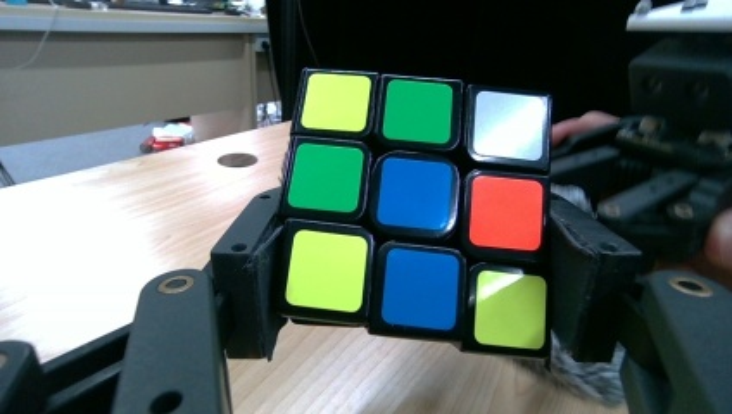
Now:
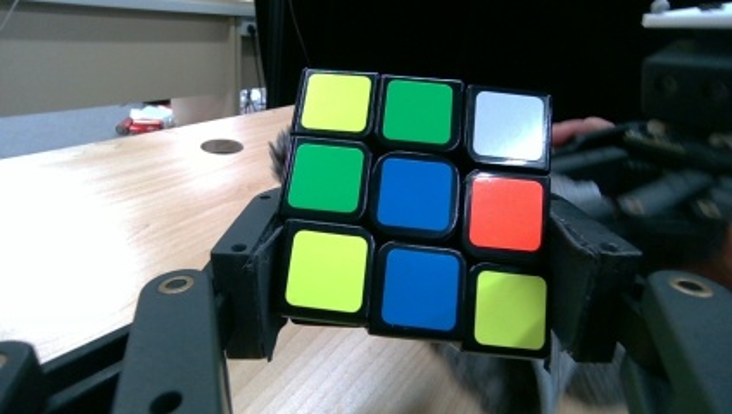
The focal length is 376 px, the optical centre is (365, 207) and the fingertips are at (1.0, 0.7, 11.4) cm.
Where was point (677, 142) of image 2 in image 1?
[666, 141]
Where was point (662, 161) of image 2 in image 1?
[653, 160]
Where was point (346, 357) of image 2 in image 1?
[355, 357]
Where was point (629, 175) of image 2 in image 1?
[620, 175]
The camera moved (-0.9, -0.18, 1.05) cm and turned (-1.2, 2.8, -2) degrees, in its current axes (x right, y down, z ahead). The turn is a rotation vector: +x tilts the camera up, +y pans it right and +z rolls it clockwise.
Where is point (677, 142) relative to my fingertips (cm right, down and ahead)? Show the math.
Match in image 1: (666, 141)
Lens distortion: small
Corrected for the turn = (666, 141) rotated by (1.2, -2.8, 2) degrees = (640, 145)
Shift in x = 640 - 677 = -37 px
Pixels from centre = 640 - 365 = 275 px
Depth = (focal length × move right - pixels from centre × move ahead) / shift = (376 × (-0.9) - 275 × 1.05) / (-37) = (-338.4 - 288.75) / (-37) = -627.15 / (-37) = 16.9 cm
Right of the camera ≈ 14.2 cm
Down from the camera ≈ -2.9 cm
Offset = (right, down, depth) - fingertips = (14.2, -2.9, 16.9) - (1.0, 0.7, 11.4) = (13.2, -3.6, 5.5) cm
Is that point where the fingertips would close? no
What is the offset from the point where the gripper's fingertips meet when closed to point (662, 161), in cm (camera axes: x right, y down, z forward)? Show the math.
Match in image 1: (653, 160)
Lens distortion: small
Corrected for the turn = (653, 160) rotated by (1.2, -2.8, 2) degrees = (627, 163)
Shift in x = 627 - 662 = -35 px
Pixels from centre = 627 - 365 = 262 px
Depth = (focal length × move right - pixels from centre × move ahead) / shift = (376 × (-0.9) - 262 × 1.05) / (-35) = (-338.4 - 275.1) / (-35) = -613.5 / (-35) = 17.5 cm
Right of the camera ≈ 14.0 cm
Down from the camera ≈ -2.2 cm
Offset = (right, down, depth) - fingertips = (14.0, -2.2, 17.5) - (1.0, 0.7, 11.4) = (13.0, -2.9, 6.1) cm
Is that point where the fingertips would close? no
